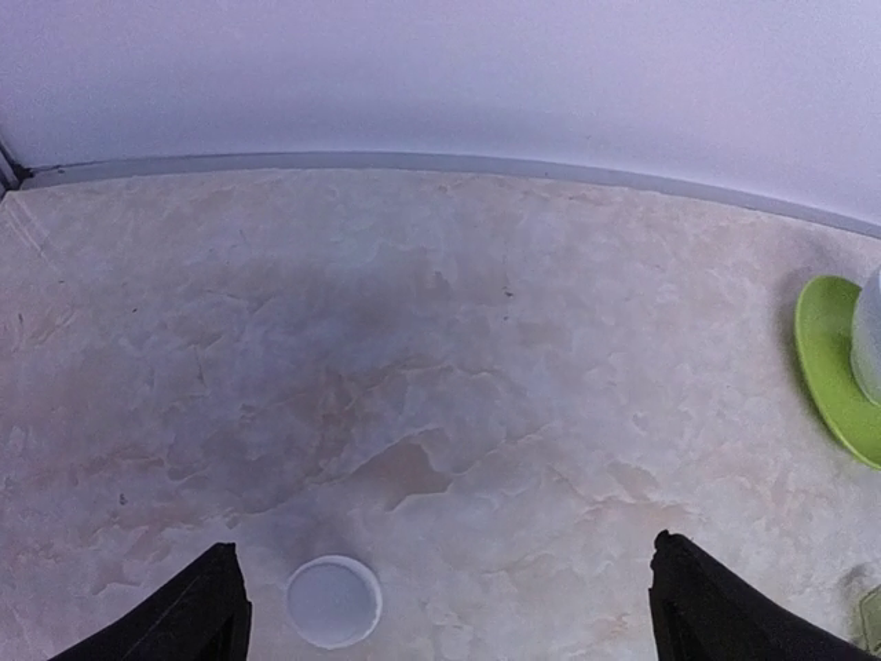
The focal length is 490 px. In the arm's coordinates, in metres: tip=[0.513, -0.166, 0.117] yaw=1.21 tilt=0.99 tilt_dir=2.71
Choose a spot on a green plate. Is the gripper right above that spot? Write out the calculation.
Green plate: pixel (828, 302)
Where the gripper would land: (419, 582)
Error right in the image ≈ 0.290 m
Error up in the image ≈ 0.150 m
Image right, in the arm's axes = (cos(yaw), sin(yaw)) = (cos(1.21), sin(1.21)) = (0.353, 0.936)
Image up, in the arm's axes = (-sin(yaw), cos(yaw)) = (-0.936, 0.353)
Move = error right × image right + error up × image up = 0.290 × (0.353, 0.936) + 0.150 × (-0.936, 0.353) = (-0.038, 0.324) m
Goal = tip + move = (0.513, -0.166) + (-0.038, 0.324) = (0.475, 0.158) m
Distance to move = √((-0.038)² + 0.324²) = 0.326 m
Lined up (within 0.02 m)? 0.326 ≥ 0.02, so no
